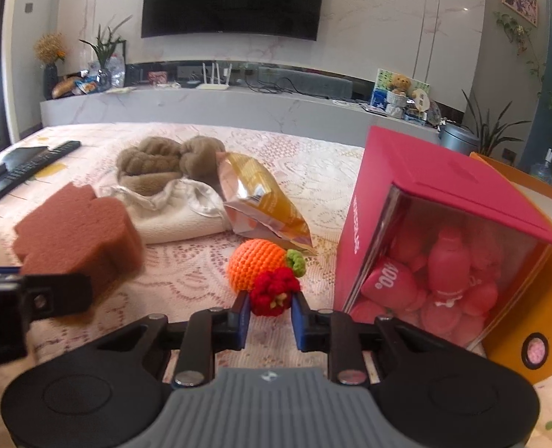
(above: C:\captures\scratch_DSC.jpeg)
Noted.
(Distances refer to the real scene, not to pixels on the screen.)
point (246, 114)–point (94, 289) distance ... 1.60 m
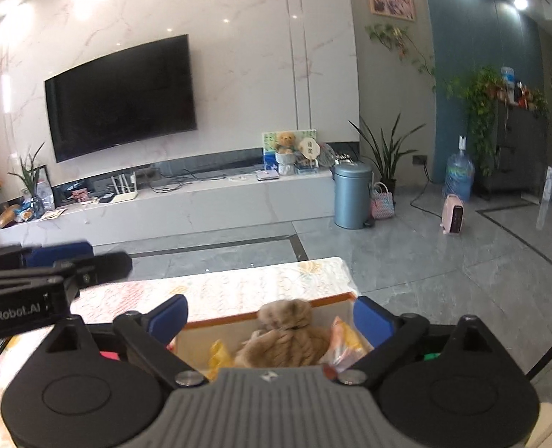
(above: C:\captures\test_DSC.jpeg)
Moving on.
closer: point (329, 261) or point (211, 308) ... point (211, 308)
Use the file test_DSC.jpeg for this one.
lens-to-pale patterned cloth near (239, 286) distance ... 0.65 m
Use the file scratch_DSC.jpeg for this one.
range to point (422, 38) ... 1.33 m
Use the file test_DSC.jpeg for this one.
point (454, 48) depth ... 1.64 m
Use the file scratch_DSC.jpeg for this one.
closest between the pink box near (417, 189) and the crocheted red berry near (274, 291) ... the pink box
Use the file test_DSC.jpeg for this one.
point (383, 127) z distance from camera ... 1.95 m
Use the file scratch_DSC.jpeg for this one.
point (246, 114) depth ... 1.56 m
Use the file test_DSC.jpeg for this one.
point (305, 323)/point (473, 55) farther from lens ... point (473, 55)
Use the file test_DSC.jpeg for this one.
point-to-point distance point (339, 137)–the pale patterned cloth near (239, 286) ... 1.62 m
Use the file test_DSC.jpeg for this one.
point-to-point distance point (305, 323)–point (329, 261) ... 0.35 m
